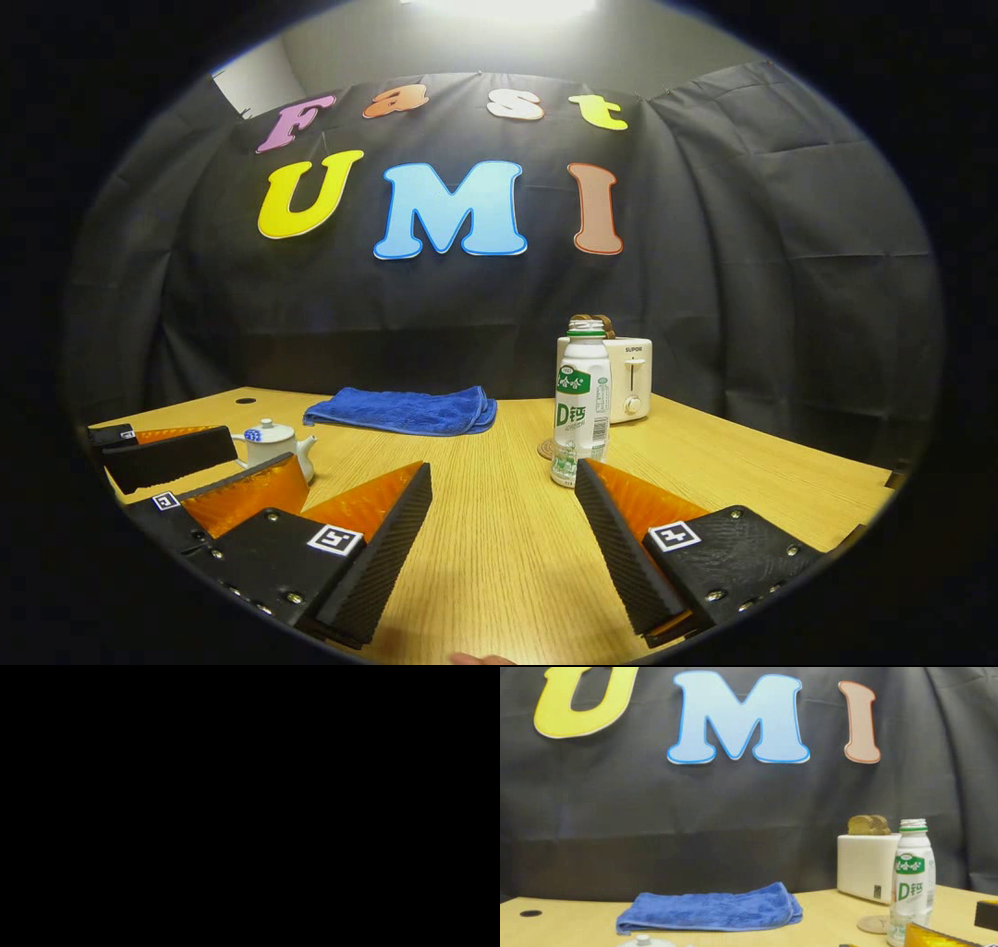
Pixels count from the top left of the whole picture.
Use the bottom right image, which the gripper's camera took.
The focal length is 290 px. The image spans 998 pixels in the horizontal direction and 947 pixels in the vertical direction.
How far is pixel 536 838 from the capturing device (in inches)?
24.27

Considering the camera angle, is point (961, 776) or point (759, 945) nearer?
point (759, 945)

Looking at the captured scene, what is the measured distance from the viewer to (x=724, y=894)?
650 millimetres

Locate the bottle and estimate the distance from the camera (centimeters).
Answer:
[911,881], 30.9 centimeters

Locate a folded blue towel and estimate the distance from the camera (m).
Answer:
(712, 908), 0.531 m

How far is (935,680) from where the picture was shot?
82.9cm

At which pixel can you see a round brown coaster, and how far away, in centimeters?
(873, 924), 44.6 centimeters

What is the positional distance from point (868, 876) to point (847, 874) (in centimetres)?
8.8

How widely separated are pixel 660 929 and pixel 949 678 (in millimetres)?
1286

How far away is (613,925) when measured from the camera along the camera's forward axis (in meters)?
0.487

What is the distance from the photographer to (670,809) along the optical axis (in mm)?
695

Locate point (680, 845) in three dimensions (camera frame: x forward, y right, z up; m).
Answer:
(0.689, -0.173, -0.108)

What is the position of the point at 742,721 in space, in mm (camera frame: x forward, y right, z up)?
(757, -21, 271)

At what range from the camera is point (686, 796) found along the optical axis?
70.6cm

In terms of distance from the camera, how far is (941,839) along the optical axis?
75.9 cm

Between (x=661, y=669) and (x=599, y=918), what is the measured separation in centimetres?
78.7

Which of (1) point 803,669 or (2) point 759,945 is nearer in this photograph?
(2) point 759,945

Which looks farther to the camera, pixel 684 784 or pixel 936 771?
pixel 936 771

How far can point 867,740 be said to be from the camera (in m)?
0.840

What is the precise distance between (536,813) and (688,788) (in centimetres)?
45.0
